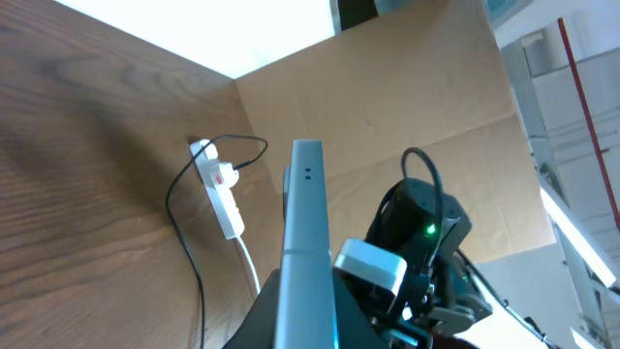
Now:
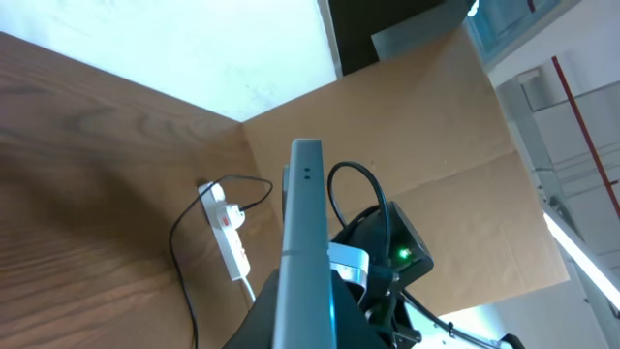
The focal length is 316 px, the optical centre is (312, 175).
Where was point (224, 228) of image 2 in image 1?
[217, 187]
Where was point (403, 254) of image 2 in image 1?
moved
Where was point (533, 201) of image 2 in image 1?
[527, 166]
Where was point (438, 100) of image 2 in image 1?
[440, 59]
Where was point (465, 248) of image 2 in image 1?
hidden
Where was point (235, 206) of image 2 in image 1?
[229, 165]
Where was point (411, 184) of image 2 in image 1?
[407, 147]
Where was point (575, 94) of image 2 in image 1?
[577, 59]
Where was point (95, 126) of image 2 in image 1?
[76, 74]
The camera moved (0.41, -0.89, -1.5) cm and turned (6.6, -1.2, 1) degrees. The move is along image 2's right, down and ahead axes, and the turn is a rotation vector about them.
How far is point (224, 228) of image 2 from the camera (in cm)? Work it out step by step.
In image 1: (217, 187)
Lens distortion: small
Corrected for the turn = (217, 187) rotated by (-6.6, 1.2, -1) degrees = (224, 225)
Disparity in y = 225 − 228 = -3 px, too small to triangulate
Depth ≈ 63.8 cm
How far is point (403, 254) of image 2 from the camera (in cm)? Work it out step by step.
In image 1: it moved, so can't triangulate
Depth ≈ 27.6 cm
